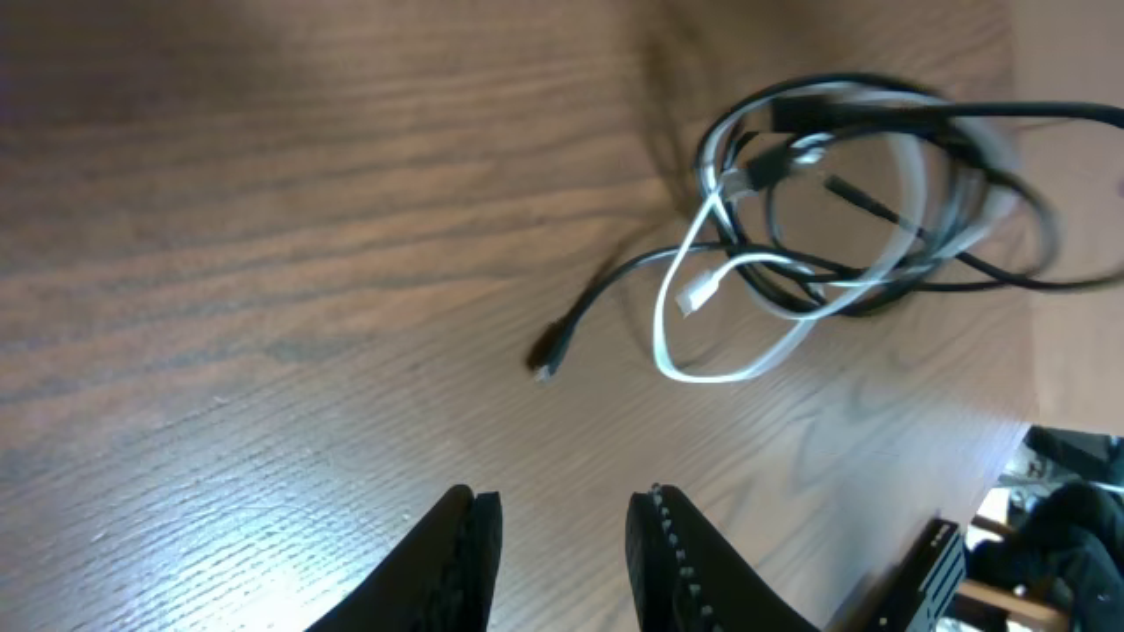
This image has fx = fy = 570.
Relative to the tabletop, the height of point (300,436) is 0.0 centimeters.
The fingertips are 14.4 centimeters off the tabletop.
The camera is 21.9 centimeters above the tabletop.
